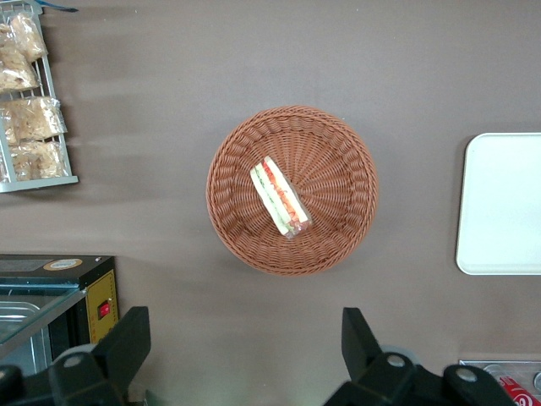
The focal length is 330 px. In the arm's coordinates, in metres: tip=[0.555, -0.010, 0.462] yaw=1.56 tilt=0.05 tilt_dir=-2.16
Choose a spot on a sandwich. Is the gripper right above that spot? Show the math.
Sandwich: at (280, 199)
Where the gripper would land: (273, 209)
Error right in the image ≈ 0.011 m
Error up in the image ≈ 0.015 m
Image right, in the arm's axes = (cos(yaw), sin(yaw)) = (cos(1.56), sin(1.56)) = (0.011, 1.000)
Image up, in the arm's axes = (-sin(yaw), cos(yaw)) = (-1.000, 0.011)
Move = error right × image right + error up × image up = 0.011 × (0.011, 1.000) + 0.015 × (-1.000, 0.011) = (-0.015, 0.011) m
Target = tip + move = (0.555, -0.010) + (-0.015, 0.011) = (0.540, 0.001) m
Length of the move = √((-0.015)² + 0.011²) = 0.019 m
Lined up (within 0.02 m)? 0.019 < 0.02, so yes
